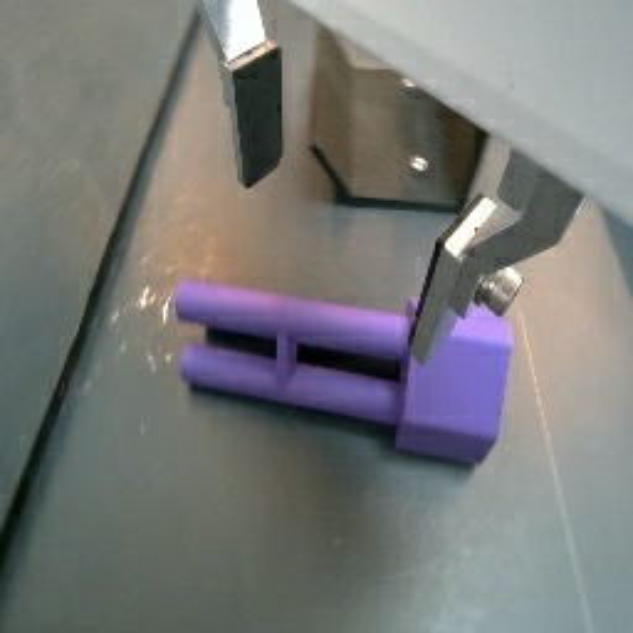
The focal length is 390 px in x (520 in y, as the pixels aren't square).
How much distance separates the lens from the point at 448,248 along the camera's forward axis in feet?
0.34

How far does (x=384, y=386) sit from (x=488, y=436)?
0.153 feet

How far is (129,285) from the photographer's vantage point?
0.23m

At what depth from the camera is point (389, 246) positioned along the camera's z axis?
0.812 ft

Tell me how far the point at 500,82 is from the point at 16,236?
22.6 cm

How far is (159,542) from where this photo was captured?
17.1 centimetres

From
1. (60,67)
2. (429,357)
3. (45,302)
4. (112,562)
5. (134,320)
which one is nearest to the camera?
(429,357)

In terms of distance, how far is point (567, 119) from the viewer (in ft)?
0.19

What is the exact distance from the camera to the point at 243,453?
18.9 cm

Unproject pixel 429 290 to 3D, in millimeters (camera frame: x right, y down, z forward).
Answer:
(36, -6, 116)

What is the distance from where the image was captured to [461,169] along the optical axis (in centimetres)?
25.2

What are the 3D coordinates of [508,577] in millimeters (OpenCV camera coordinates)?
(86, 84, 166)

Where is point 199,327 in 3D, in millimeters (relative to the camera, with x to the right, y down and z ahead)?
(-62, 4, 220)

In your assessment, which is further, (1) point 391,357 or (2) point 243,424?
(2) point 243,424

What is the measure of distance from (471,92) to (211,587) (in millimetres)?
166

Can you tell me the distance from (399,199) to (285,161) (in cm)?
8.5

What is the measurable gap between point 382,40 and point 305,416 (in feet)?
0.49

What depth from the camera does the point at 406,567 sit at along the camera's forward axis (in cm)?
16.8

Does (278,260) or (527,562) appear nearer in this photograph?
(527,562)

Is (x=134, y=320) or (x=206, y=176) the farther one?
(x=206, y=176)

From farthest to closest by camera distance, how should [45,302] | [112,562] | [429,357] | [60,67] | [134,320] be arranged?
[60,67] → [134,320] → [45,302] → [112,562] → [429,357]

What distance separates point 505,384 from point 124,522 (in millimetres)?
173

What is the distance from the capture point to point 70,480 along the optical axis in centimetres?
18.2
